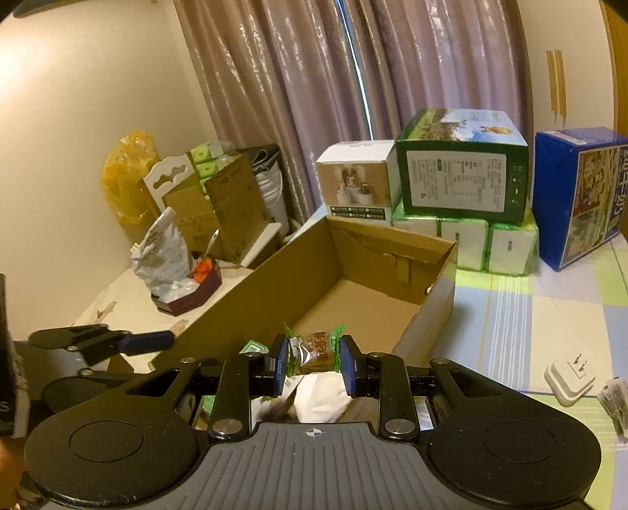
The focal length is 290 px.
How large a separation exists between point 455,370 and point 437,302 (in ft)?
0.81

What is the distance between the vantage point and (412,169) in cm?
40.5

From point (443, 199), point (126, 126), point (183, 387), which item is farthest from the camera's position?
point (126, 126)

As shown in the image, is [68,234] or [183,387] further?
[68,234]

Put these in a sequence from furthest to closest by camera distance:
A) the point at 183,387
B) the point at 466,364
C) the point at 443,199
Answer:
1. the point at 443,199
2. the point at 466,364
3. the point at 183,387

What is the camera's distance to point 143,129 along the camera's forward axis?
138.0cm

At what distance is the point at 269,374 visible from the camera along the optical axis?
98 mm

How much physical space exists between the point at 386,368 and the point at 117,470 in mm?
79

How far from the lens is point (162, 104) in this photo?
1.44 metres

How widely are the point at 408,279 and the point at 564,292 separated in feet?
0.93

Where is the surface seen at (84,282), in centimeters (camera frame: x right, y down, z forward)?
(-124.6, 6.4, 124.2)

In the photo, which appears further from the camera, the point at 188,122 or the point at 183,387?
the point at 188,122

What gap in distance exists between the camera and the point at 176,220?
1.18 metres

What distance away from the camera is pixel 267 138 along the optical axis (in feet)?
5.30

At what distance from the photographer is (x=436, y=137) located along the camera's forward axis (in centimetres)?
36.1

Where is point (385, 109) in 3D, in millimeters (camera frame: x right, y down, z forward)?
(350, -784, 1238)

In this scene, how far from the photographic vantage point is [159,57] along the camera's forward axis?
1291 millimetres

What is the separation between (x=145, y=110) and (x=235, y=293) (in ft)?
5.47

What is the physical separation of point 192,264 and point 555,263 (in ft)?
3.96

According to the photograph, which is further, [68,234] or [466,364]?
[68,234]

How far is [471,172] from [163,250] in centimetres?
109.6

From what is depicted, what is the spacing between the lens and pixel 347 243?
1.503 ft

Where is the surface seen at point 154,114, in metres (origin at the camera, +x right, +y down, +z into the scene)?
(-0.971, -0.956, 1.417)
